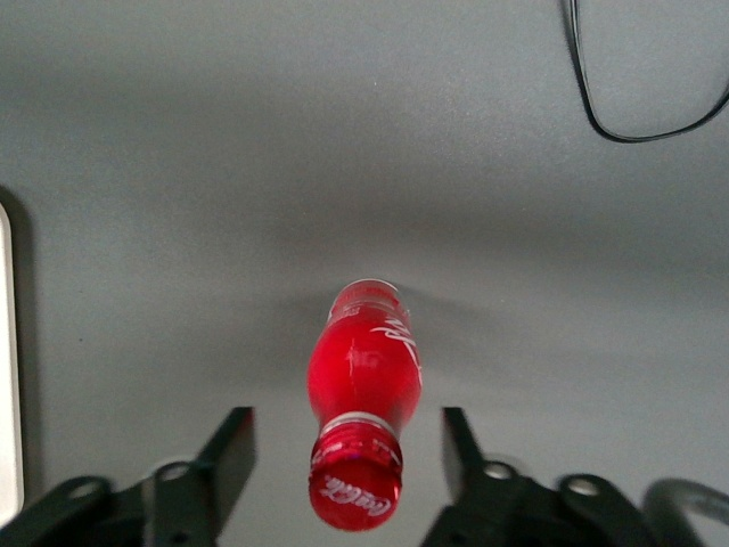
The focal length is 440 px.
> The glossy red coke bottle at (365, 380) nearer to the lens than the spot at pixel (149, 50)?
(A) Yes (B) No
A
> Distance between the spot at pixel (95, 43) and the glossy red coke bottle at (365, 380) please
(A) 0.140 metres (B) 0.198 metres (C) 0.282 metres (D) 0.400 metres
C
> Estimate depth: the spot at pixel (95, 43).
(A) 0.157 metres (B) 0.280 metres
B
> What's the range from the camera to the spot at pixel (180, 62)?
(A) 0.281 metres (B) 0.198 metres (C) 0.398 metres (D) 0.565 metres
A
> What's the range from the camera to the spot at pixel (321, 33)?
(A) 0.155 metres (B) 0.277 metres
B
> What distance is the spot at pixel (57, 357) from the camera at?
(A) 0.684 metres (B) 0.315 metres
B
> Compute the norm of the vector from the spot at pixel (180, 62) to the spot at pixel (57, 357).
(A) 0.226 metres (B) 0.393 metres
A
